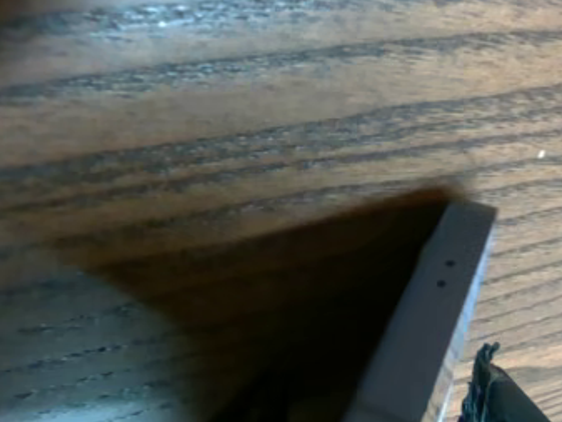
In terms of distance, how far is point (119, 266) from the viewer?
2.87 inches

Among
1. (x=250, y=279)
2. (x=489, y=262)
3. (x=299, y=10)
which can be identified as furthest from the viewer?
(x=489, y=262)

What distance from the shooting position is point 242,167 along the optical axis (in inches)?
2.81

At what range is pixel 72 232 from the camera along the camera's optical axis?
68 mm

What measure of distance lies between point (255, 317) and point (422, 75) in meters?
0.045

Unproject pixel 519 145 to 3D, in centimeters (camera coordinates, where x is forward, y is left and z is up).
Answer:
(8.7, -4.0, 1.1)

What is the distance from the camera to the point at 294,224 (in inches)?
3.12

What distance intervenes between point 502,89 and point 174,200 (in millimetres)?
51

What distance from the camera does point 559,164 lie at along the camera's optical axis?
0.094 m

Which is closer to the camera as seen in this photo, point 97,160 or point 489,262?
point 97,160

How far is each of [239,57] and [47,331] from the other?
0.142 ft

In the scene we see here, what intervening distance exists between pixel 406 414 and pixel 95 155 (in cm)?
4.7

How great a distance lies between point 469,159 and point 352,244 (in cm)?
2.3

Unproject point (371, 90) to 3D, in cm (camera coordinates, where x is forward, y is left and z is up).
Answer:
(7.1, -1.2, 1.6)

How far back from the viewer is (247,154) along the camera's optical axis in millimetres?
70

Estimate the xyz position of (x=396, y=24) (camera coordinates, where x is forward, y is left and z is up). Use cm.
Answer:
(6.7, -1.5, 2.4)

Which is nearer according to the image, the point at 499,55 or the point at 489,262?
the point at 499,55

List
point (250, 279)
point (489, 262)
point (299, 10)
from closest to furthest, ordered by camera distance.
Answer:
point (299, 10) < point (250, 279) < point (489, 262)

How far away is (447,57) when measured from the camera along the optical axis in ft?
0.238

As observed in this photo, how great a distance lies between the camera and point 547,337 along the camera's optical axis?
0.426 ft

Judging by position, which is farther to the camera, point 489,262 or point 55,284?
point 489,262

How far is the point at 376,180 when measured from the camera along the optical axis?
8.0 centimetres
